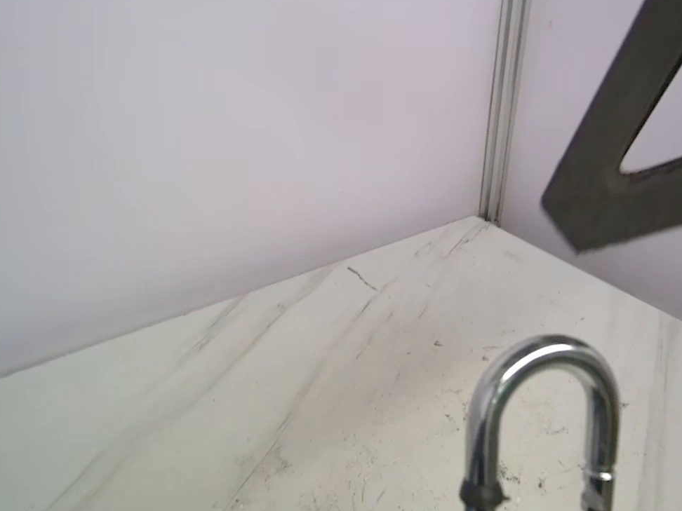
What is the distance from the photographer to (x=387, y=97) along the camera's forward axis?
670mm

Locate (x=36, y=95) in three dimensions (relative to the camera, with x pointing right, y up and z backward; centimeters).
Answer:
(-26.3, 12.9, -48.4)

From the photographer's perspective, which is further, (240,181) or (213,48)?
(240,181)

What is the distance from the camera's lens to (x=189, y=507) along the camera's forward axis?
376 millimetres

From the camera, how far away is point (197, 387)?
0.492m

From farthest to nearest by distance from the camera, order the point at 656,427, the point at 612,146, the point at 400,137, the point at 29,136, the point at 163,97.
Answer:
1. the point at 400,137
2. the point at 163,97
3. the point at 29,136
4. the point at 656,427
5. the point at 612,146

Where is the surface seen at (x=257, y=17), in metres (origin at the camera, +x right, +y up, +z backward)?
(-0.083, 0.235, -0.553)

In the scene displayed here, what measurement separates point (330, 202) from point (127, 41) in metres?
0.280

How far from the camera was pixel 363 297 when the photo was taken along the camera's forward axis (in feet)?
2.022

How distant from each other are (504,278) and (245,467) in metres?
0.411

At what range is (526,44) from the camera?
2.360ft

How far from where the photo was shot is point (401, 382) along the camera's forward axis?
47.6 centimetres

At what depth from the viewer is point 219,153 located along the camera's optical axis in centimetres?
58.2

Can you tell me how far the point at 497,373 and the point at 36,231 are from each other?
54.4 cm

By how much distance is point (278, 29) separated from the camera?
56.7 cm

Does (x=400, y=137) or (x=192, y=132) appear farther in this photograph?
(x=400, y=137)

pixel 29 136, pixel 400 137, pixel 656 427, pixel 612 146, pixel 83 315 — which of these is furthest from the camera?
pixel 400 137

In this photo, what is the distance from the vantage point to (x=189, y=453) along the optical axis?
0.421 m

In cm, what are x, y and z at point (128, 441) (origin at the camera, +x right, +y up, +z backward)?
(-18.3, -15.6, -43.9)

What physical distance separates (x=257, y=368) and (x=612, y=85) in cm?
46.7

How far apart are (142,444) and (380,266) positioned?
36.5 cm

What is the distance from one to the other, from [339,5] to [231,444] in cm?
47.1
